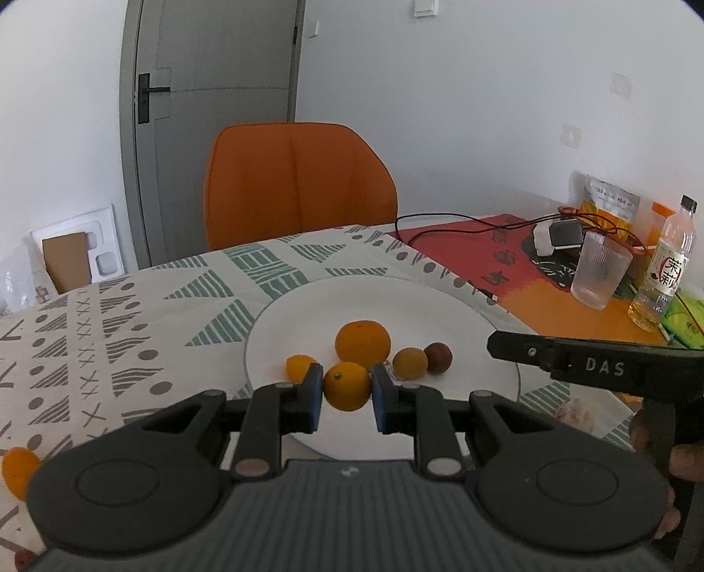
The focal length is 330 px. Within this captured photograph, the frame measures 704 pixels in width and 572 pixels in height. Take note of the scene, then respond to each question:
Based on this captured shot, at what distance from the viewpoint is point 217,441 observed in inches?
3.06

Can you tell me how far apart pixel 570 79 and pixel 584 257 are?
51.3cm

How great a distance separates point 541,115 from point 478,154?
0.758 ft

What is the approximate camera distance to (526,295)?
41.7cm

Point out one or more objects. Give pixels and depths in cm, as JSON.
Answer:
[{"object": "orange", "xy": [347, 386], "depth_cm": 13.0}, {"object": "plate", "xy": [466, 308], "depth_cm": 29.4}]

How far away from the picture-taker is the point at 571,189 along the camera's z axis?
636mm

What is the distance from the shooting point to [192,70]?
1097 mm

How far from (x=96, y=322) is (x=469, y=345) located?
1.224ft

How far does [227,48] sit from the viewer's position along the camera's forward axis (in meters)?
1.13

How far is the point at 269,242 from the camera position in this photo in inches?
18.13

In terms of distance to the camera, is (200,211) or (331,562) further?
(200,211)

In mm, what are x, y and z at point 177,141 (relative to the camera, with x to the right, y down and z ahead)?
(-791, -702, 1238)

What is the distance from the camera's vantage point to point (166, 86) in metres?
1.06

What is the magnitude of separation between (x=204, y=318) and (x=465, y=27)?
1021mm

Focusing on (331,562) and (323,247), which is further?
(323,247)

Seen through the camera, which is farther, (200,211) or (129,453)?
(200,211)

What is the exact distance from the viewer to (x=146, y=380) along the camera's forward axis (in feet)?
0.72

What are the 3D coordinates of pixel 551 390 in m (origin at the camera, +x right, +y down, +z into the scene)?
(0.189, 0.090, 0.255)
